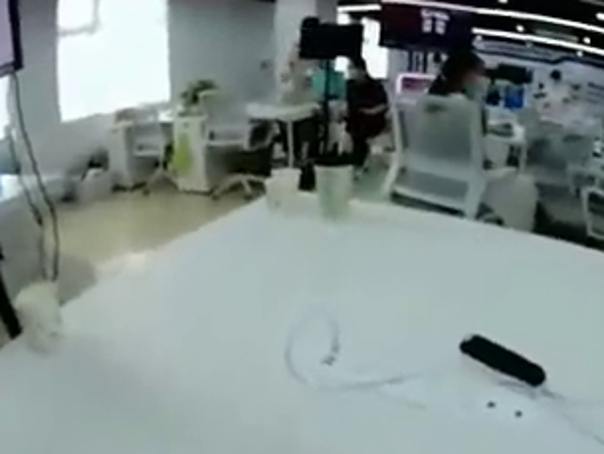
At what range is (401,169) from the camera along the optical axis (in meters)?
1.972

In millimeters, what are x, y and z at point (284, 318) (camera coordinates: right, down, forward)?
(-26, 126, 577)

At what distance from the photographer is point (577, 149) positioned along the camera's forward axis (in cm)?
214.8

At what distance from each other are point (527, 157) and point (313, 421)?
2.395 m

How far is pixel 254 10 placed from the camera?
19.869ft

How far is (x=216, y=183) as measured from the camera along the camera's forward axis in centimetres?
399.1

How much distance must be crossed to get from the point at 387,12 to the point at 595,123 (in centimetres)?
322.0

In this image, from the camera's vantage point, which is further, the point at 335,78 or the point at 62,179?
the point at 62,179

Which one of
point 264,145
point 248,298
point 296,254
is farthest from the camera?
point 264,145

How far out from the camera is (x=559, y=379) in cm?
41.1

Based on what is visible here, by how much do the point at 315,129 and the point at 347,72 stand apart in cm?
66.5

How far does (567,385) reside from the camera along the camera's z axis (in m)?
0.399

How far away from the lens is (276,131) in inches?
155.94

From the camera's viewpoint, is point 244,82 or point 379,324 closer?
point 379,324

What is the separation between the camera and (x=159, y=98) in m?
5.204

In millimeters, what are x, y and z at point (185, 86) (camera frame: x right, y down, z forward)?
(-1646, -1982, 5460)

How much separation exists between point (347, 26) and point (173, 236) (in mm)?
2371

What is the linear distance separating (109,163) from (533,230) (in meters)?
4.304

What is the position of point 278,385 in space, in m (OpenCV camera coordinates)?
(-0.030, 0.176, 0.447)

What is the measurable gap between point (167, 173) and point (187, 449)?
14.055 feet

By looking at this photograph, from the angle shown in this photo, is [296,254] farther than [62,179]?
No

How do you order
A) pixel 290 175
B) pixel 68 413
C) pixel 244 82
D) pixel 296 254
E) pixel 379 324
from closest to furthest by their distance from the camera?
pixel 68 413 < pixel 379 324 < pixel 296 254 < pixel 290 175 < pixel 244 82

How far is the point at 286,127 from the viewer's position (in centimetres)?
390.9
